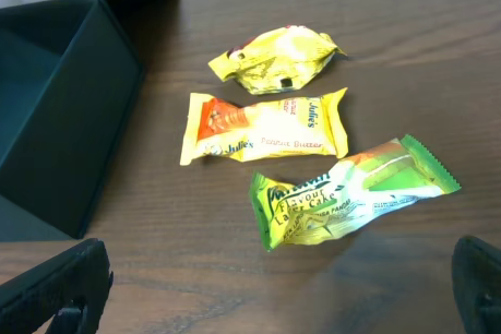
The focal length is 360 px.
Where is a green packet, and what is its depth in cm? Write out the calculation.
Position in the image: (308, 213)
Opposite edges: (346, 157), (363, 224)
Apparent size = √((363 − 346)² + (224 − 157)²) = 69 px
True size ≈ 4.2 cm
Distance = focal length × true size ÷ apparent size = 360 × 4.2 ÷ 69 = 21.9 cm
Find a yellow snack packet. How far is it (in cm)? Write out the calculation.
Position in the image: (286, 127)
Opposite edges: (185, 129), (340, 123)
Apparent size = √((340 − 185)² + (129 − 123)²) = 155 px
True size ≈ 11.4 cm
Distance = focal length × true size ÷ apparent size = 360 × 11.4 ÷ 155 = 26.5 cm
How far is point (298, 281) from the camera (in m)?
0.203
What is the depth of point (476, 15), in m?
0.316
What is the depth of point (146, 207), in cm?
25.2
